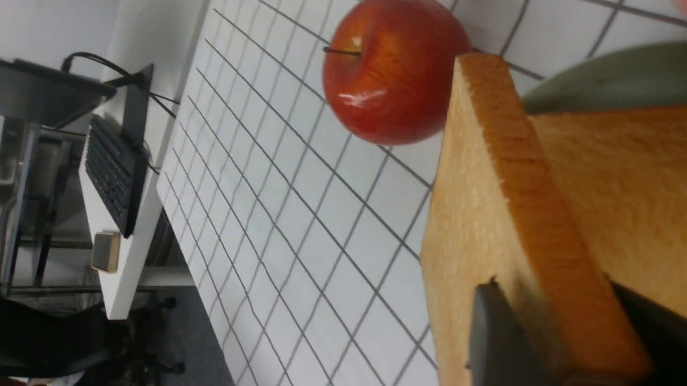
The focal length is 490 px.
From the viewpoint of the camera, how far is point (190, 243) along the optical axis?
2.082 feet

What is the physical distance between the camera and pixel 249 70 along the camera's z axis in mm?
539

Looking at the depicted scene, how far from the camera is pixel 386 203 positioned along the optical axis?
330 mm

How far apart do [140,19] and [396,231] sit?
3.081 feet

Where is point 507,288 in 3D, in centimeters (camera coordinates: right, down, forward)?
(3.1, 1.8, 9.9)

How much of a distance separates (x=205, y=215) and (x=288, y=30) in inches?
9.96

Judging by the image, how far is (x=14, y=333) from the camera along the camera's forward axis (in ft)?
5.711

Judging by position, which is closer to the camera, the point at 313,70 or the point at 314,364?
the point at 314,364

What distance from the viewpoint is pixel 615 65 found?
0.192 m

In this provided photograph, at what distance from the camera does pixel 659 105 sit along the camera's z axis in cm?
18.3

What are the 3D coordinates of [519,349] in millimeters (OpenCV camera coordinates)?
(29, 26, 85)

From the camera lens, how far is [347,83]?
0.249 m

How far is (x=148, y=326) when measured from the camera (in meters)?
2.915

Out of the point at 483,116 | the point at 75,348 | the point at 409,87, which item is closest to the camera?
the point at 483,116

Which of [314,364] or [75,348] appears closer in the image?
[314,364]

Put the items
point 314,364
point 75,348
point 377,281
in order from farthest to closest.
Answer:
point 75,348 → point 314,364 → point 377,281

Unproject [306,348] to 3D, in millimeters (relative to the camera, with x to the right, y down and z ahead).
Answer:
(-38, 117, 389)

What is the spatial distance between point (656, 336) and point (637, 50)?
14.5 centimetres

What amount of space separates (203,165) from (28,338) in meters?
1.590

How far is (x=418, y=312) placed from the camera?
29.5 cm

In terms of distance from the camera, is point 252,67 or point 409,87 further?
point 252,67

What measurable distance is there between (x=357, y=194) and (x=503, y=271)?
0.848 feet

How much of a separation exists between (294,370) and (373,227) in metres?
0.150
